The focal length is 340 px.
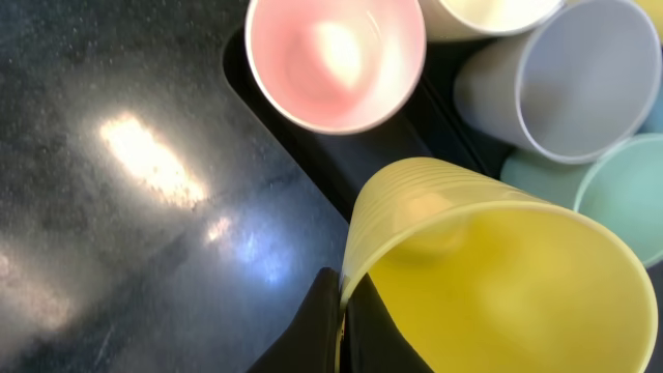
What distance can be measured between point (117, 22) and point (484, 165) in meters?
0.26

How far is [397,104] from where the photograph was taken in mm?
154

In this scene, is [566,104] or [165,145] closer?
[566,104]

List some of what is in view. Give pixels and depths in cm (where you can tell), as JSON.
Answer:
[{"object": "black tray", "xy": [342, 155], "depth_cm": 23.9}, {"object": "pink cup", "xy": [335, 57]}, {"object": "yellow cup", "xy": [497, 280], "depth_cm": 13.1}, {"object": "grey cup", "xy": [570, 83], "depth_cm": 18.4}]

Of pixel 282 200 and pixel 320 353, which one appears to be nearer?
pixel 320 353

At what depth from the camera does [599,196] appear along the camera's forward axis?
0.20 metres

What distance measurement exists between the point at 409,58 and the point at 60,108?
0.21m

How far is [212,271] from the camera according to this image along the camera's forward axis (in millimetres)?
240

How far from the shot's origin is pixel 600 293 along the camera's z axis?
101mm

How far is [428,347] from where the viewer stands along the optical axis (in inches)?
4.82

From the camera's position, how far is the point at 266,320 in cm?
25.3

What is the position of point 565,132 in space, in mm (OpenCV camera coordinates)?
(136, -31, 188)

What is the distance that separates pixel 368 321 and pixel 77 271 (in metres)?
0.23

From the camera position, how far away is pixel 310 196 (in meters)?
0.24

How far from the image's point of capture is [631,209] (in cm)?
19.6

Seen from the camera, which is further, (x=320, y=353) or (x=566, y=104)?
(x=566, y=104)

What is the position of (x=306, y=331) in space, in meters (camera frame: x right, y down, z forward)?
(-0.004, 0.029, 0.067)
